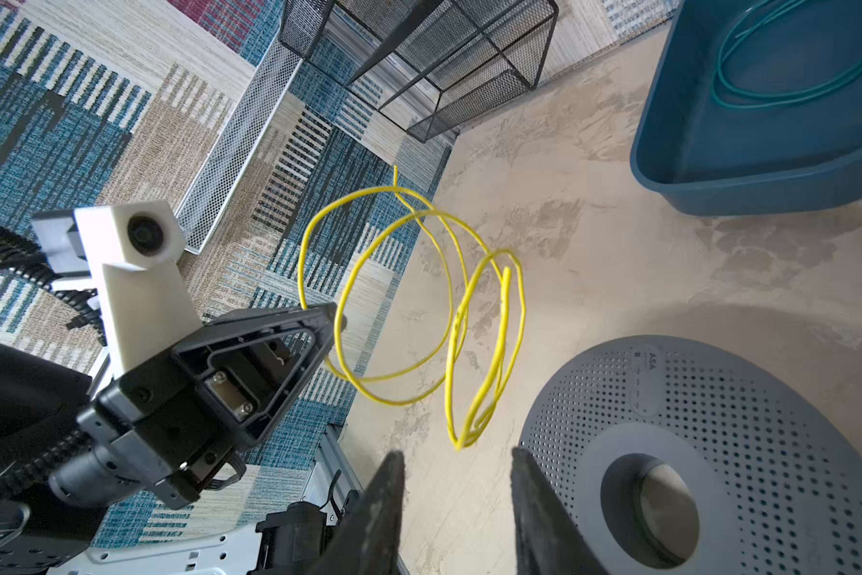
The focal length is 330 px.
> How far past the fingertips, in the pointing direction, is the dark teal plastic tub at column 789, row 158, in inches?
8 inches
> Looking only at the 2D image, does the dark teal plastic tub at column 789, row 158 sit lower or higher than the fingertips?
higher
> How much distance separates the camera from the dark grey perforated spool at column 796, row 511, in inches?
6 inches
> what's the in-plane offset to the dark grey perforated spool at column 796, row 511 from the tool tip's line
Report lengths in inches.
right: 6 inches and down: 3 inches
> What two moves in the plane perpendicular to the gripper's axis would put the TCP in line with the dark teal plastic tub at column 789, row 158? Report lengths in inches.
right: 11 inches and up: 2 inches
